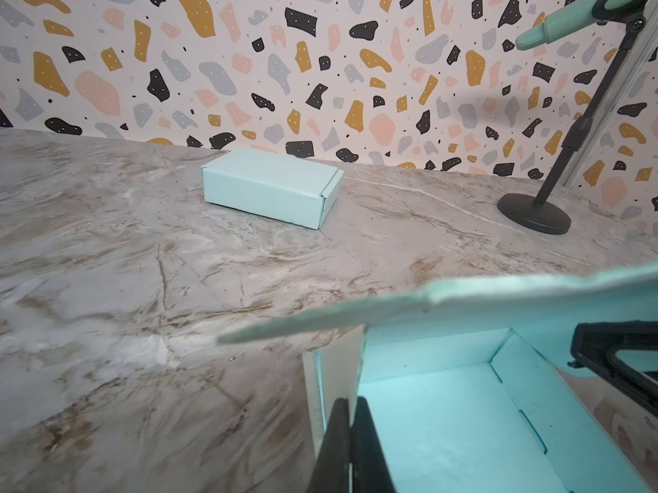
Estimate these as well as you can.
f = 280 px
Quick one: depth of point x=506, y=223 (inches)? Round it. 17 inches
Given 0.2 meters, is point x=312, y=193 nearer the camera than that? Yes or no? No
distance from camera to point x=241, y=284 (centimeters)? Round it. 26 centimeters
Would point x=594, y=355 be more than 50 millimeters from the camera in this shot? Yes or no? Yes
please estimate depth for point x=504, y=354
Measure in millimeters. 193 millimeters
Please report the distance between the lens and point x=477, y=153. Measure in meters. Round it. 0.64 meters
